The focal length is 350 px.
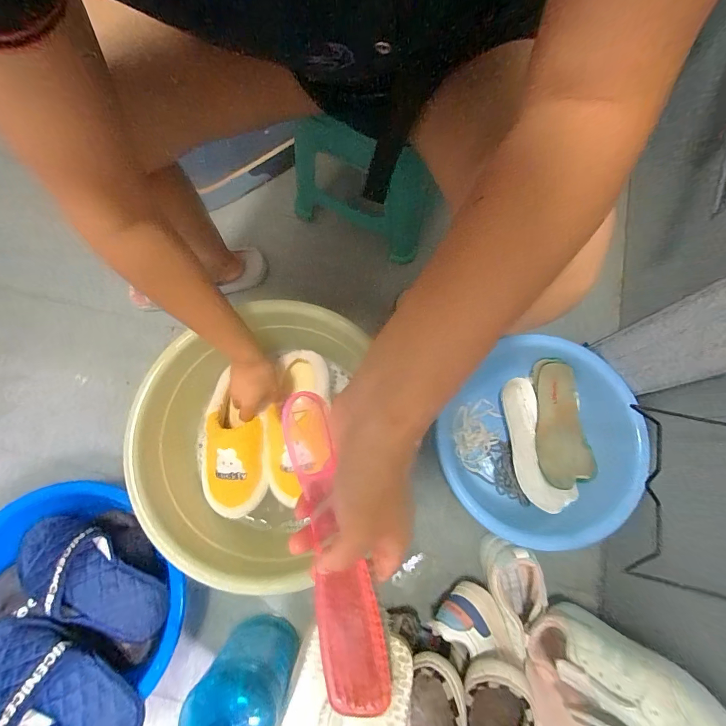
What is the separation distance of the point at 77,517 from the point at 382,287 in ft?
2.212

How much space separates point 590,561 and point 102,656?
77.7 cm

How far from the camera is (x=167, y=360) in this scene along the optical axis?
0.530 m

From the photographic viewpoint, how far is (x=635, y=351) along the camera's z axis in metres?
0.545

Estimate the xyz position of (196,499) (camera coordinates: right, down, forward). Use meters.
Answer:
(-0.263, 0.216, 0.561)

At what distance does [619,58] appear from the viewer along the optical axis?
17.2cm

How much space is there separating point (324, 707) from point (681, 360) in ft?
2.199

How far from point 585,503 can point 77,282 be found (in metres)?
1.040

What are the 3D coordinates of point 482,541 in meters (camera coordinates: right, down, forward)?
(0.201, 0.301, 0.599)

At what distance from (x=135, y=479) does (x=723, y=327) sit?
769mm

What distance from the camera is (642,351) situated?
1.750 ft

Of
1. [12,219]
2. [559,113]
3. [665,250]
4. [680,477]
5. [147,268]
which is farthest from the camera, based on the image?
[12,219]

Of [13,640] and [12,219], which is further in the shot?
[12,219]

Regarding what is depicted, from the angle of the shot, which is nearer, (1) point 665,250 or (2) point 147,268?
(2) point 147,268

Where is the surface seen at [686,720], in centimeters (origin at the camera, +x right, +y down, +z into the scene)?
(34.8, 38.5, 38.1)

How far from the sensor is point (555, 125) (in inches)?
7.71

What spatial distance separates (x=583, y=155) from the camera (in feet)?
0.643

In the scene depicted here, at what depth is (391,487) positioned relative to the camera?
0.175m

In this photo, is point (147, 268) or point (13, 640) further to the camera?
point (13, 640)

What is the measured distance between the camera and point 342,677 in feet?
0.701

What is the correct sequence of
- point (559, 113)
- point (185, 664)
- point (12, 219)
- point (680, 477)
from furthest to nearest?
1. point (12, 219)
2. point (185, 664)
3. point (680, 477)
4. point (559, 113)

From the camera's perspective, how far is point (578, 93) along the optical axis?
18.6 centimetres

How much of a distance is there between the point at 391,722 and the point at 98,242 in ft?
2.057
